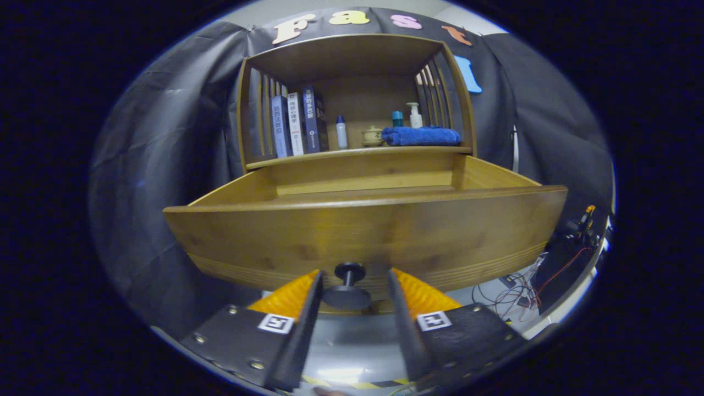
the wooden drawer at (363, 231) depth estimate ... 13 centimeters.
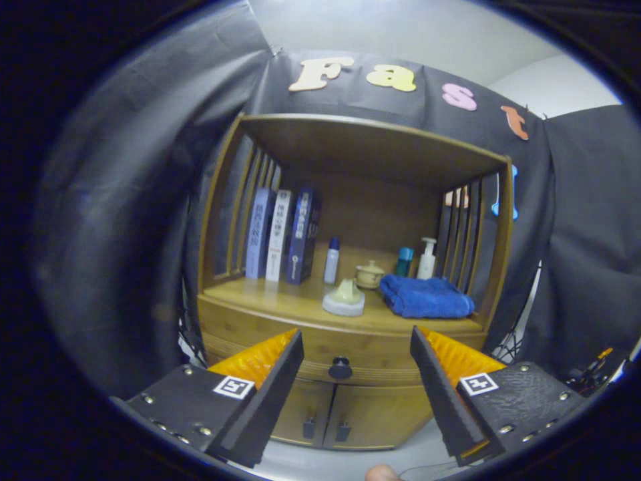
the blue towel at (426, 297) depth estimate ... 36 centimeters.
